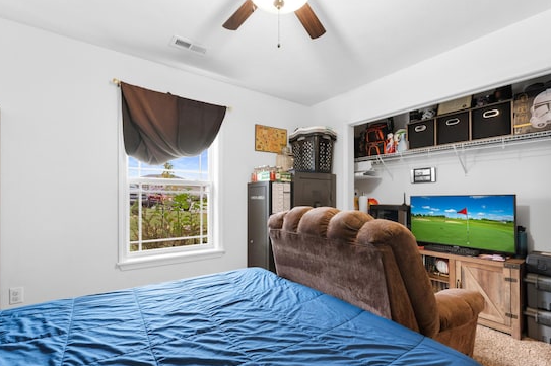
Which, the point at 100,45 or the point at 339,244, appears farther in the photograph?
the point at 100,45

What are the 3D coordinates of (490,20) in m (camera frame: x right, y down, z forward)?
(1.67, -1.25, 2.27)

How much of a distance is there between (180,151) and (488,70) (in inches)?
116

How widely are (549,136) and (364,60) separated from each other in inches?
72.5

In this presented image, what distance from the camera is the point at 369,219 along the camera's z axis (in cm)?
139

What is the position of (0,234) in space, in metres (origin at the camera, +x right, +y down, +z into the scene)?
(-2.13, 0.41, 2.23)

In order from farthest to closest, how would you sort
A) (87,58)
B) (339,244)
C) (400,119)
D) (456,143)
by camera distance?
1. (400,119)
2. (456,143)
3. (87,58)
4. (339,244)

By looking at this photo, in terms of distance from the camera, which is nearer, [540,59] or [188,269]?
[540,59]

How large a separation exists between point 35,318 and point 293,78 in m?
3.03

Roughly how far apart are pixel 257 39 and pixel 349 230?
195 centimetres

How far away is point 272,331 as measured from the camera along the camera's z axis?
1.14m

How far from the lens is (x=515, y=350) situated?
2307 millimetres

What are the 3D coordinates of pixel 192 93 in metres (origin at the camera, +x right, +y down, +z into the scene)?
(-0.92, -0.98, 3.25)

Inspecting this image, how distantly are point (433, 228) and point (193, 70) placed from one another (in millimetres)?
3264

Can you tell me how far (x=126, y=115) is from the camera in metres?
2.81

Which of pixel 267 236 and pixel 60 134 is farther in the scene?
pixel 267 236

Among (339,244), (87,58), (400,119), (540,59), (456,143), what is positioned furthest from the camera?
(400,119)

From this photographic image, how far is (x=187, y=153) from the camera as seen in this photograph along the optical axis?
10.3 ft

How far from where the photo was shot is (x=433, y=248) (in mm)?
3291

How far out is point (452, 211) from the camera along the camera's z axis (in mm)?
3201

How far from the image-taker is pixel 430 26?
2350 mm

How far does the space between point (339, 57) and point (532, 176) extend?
2.29 meters

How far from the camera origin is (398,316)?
126 cm
